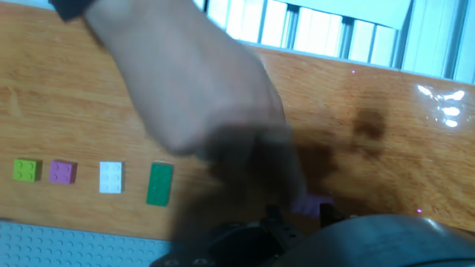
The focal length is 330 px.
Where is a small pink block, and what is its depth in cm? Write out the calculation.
Pixel: (63, 169)
Edges: (61, 183), (64, 161)
Size in the image = sqrt((64 - 61)**2 + (183 - 161)**2) = 22 px
Physical size ~ 1.7 cm
Depth = focal length * physical size / size in the image = 330 * 1.7 / 22 = 25.5 cm
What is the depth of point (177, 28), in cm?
18.5
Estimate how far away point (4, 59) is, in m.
0.256
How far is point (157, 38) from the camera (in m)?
0.182
